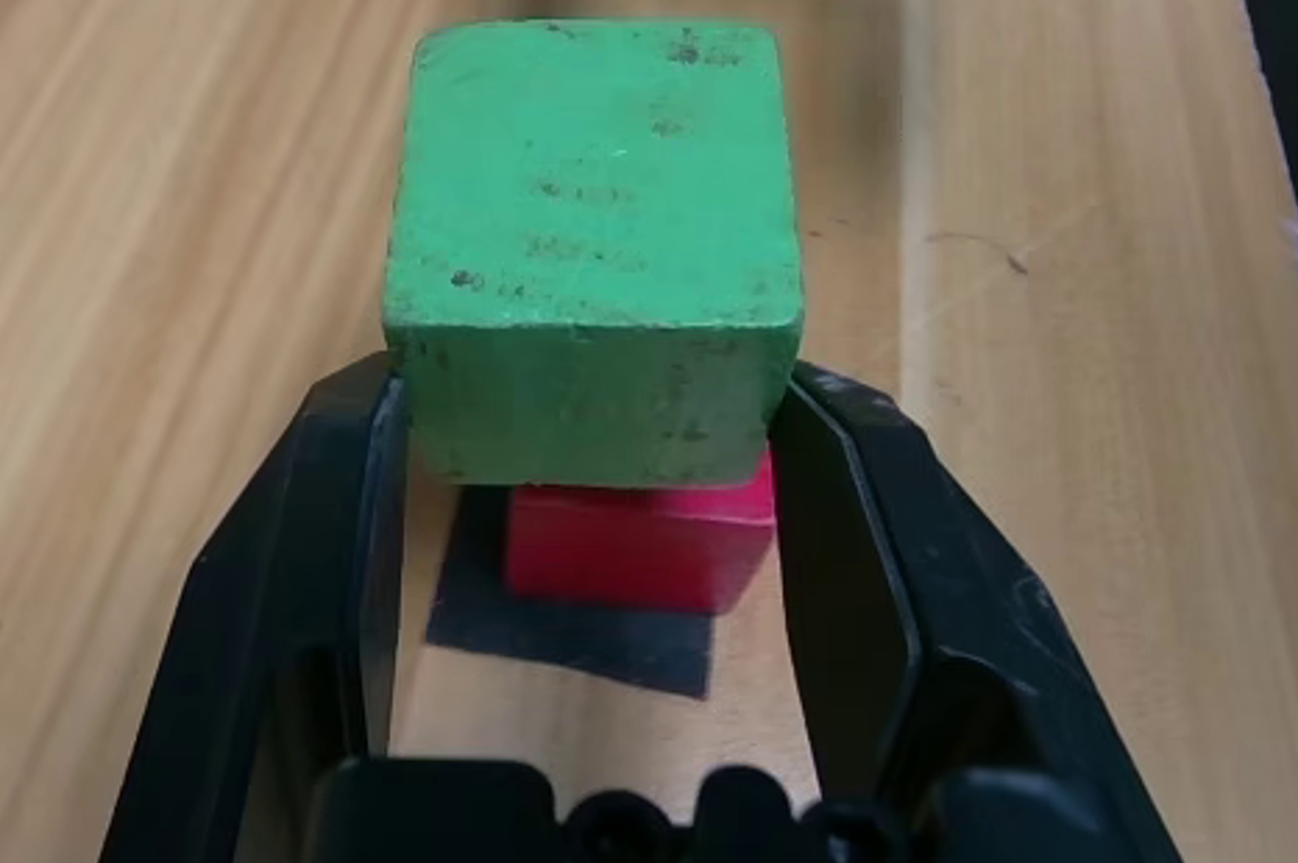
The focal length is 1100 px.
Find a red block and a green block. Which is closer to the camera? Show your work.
Red block: at (605, 547), depth ~ 17.3 cm
Green block: at (591, 271), depth ~ 10.5 cm
Compare the depths: 10.5 < 17.3
Closer to the camera: green block
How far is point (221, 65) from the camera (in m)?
0.27
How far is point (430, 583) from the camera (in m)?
0.19
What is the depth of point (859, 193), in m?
0.25
